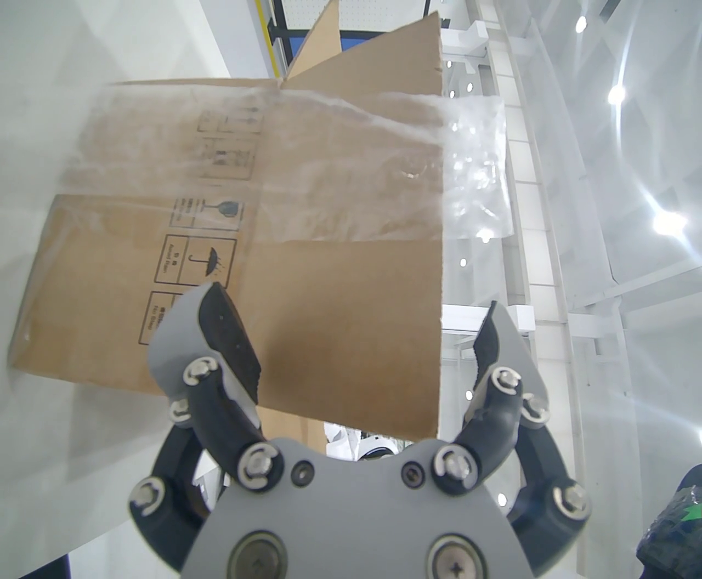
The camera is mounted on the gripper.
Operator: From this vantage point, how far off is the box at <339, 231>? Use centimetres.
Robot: Approximately 13.8 cm.
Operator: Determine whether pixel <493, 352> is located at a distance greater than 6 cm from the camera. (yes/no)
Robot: yes
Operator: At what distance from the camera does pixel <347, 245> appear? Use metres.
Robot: 0.135 m or so.
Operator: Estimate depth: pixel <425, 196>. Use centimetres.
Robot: Maybe 12.6 cm.
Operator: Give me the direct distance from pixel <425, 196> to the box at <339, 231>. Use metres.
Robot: Roughly 0.046 m in a straight line.
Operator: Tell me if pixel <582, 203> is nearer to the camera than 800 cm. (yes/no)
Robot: yes
